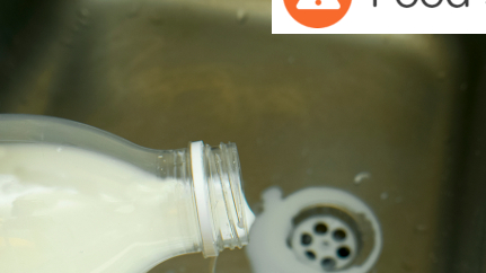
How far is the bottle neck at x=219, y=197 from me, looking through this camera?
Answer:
It's 27.5 centimeters away.
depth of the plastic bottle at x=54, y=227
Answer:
It's roughly 26.6 centimeters from the lens.
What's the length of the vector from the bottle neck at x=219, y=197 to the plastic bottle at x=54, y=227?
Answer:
Close to 6.2 centimeters.
